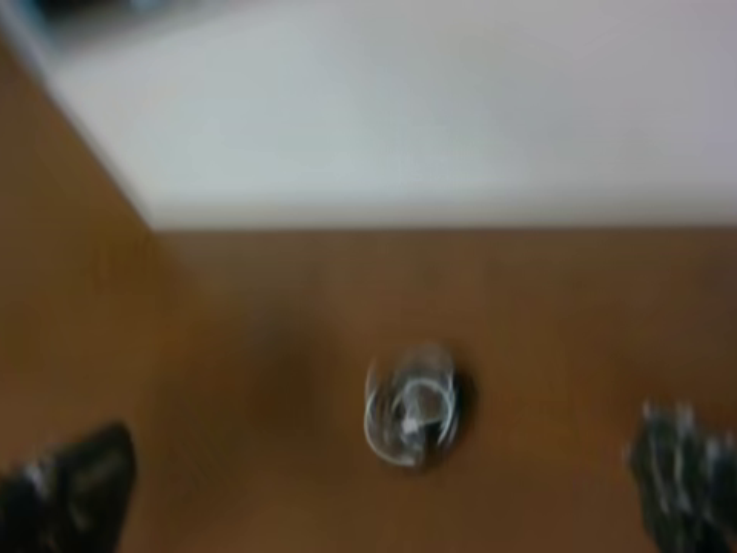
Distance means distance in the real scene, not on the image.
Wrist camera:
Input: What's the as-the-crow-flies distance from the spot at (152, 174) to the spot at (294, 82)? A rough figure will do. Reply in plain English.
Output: Approximately 0.45 m.
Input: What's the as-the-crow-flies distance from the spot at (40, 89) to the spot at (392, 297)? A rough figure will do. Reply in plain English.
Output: Approximately 0.78 m.
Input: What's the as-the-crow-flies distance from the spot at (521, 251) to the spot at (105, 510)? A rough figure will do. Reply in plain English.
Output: Approximately 0.63 m.
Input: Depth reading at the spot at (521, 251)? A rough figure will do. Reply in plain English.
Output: The depth is 0.66 m.
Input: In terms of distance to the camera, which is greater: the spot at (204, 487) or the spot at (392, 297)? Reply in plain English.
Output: That's the spot at (392, 297).
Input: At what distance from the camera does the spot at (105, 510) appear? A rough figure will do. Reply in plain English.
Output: Roughly 0.09 m from the viewpoint.
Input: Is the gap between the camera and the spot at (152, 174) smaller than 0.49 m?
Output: no
